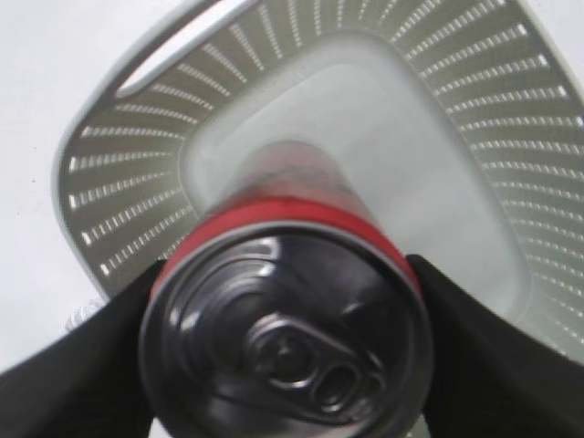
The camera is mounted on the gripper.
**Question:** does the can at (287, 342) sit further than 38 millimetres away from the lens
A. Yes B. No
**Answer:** A

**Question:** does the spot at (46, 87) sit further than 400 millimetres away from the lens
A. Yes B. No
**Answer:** B

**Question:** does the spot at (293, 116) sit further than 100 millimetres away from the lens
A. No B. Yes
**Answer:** B

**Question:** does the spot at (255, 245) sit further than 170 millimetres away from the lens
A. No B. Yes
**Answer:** A

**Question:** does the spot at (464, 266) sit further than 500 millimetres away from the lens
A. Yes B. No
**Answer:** B

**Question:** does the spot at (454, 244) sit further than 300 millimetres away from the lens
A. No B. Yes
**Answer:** A

